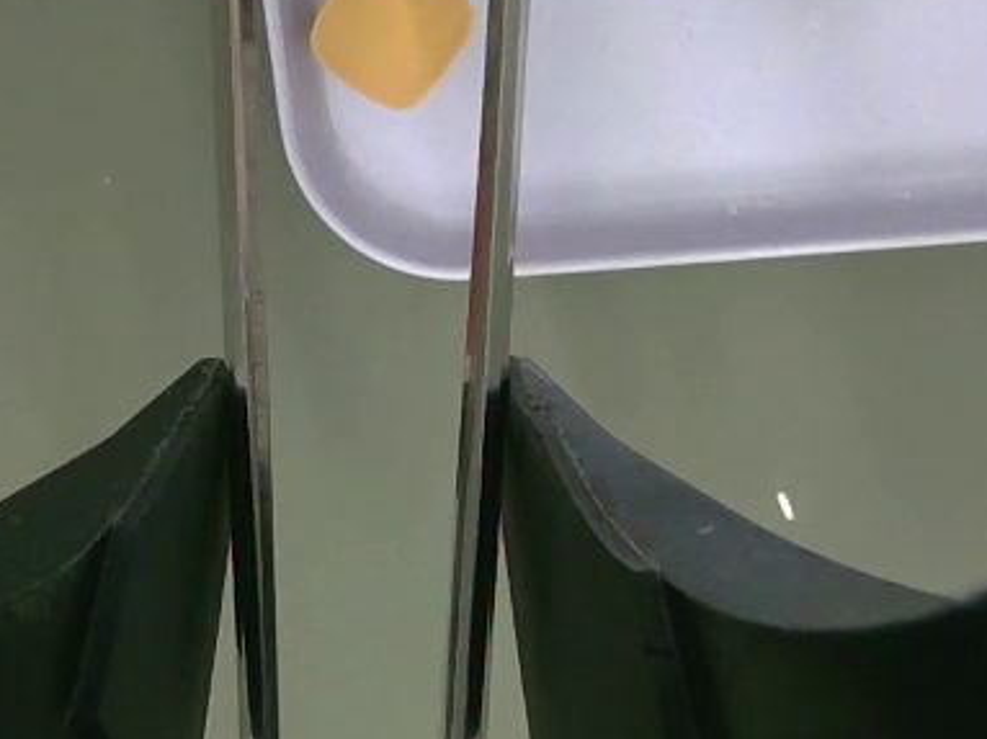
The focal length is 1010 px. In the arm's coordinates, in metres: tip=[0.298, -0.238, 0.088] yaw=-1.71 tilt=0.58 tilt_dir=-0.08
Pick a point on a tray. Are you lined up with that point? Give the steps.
Tray: at (738, 104)
Where the gripper would land: (381, 259)
Error right in the image ≈ 0.071 m
Error up in the image ≈ 0.030 m
Image right, in the arm's axes = (cos(yaw), sin(yaw)) = (cos(-1.71), sin(-1.71)) = (-0.139, -0.990)
Image up, in the arm's axes = (-sin(yaw), cos(yaw)) = (0.990, -0.139)
Move = error right · image right + error up · image up = 0.071 · (-0.139, -0.990) + 0.030 · (0.990, -0.139) = (0.020, -0.074) m
Goal = tip + move = (0.298, -0.238) + (0.020, -0.074) = (0.318, -0.312) m
Distance to move = √(0.020² + (-0.074)²) = 0.077 m
Lined up (within 0.02 m)? 0.077 ≥ 0.02, so no
